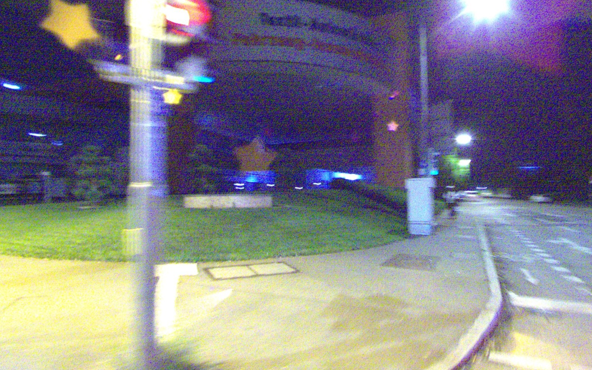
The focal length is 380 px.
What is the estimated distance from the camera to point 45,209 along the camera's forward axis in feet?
46.2

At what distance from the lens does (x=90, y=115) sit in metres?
50.5

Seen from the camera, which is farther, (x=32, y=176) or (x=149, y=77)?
(x=32, y=176)

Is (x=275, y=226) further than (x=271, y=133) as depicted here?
No

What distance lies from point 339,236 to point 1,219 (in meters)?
10.7

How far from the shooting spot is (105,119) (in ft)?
172

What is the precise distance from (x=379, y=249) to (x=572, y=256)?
4518 millimetres

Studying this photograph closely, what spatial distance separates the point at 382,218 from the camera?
16074 millimetres

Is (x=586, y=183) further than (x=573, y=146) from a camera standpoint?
No

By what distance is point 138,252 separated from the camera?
7613 mm

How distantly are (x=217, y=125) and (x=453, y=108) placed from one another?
41841mm

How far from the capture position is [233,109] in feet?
147

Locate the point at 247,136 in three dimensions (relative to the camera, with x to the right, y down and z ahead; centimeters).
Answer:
(-823, -784, 6444)

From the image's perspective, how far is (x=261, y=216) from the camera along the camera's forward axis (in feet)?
35.0

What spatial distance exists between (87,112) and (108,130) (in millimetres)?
3514

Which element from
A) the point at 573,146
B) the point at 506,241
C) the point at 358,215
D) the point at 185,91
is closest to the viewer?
the point at 185,91

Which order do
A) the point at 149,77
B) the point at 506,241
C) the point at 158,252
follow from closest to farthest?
1. the point at 149,77
2. the point at 158,252
3. the point at 506,241

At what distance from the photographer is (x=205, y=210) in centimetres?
1103

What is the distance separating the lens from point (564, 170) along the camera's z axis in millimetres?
57570

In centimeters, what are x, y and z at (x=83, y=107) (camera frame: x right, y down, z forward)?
(-2776, -972, 4999)

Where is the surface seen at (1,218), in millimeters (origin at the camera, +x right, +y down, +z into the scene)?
(-9564, 1039, 12408)

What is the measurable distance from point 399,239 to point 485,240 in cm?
264

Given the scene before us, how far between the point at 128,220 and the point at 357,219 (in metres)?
7.94
